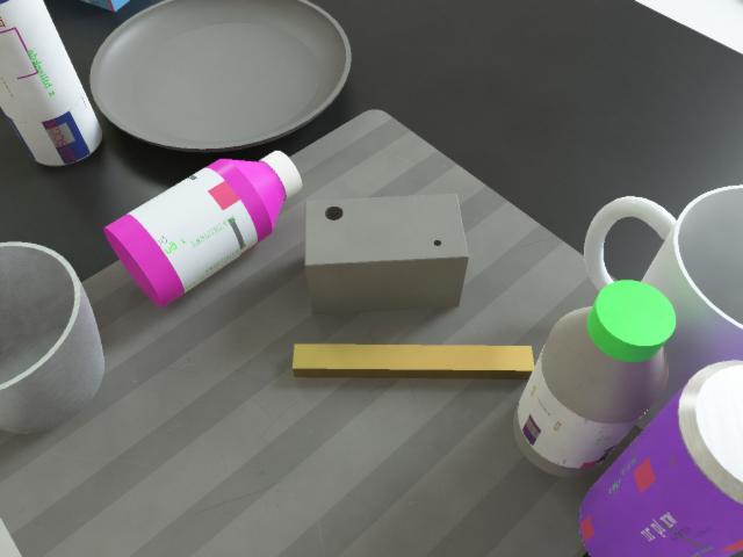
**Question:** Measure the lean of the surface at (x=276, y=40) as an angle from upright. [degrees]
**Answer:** 90

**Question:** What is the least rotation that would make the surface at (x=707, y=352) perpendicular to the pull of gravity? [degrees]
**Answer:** 90

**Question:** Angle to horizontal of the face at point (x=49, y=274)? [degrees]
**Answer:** 83

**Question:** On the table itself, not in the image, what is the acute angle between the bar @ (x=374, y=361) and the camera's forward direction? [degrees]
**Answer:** 89

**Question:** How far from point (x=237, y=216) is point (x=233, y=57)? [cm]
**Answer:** 21.4

